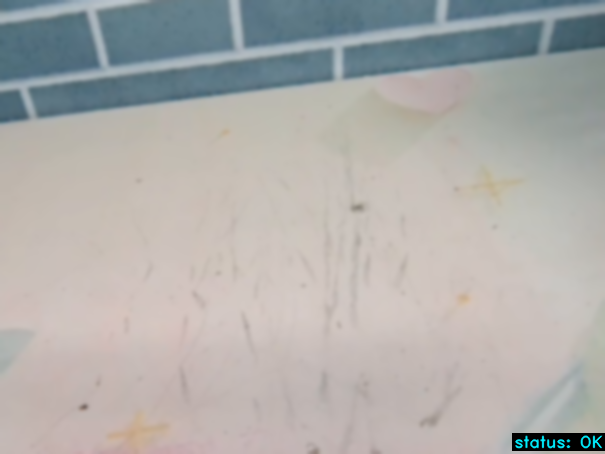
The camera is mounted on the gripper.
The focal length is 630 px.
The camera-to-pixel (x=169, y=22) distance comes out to 0.427 m.
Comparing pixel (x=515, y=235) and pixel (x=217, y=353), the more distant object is pixel (x=515, y=235).
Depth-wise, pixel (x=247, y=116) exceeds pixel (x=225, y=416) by 0.168 m.
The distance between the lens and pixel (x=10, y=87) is 0.446 m.
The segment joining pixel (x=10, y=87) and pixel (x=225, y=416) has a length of 0.324 m.
